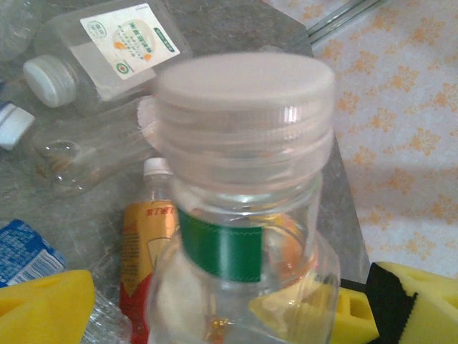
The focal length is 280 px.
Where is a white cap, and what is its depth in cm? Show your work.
Location: (50, 79)
Opposite edges: (32, 90), (69, 71)
Apparent span = √((69 − 32)² + (90 − 71)²) = 42 px
Actual span ≈ 3.6 cm
Distance from the camera = focal length × actual span / apparent span = 280 × 3.6 / 42 = 24.0 cm
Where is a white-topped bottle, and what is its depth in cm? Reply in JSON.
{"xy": [102, 53], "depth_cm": 25.0}
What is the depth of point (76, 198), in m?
0.255
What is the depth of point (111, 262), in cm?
26.3
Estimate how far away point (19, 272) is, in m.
0.167
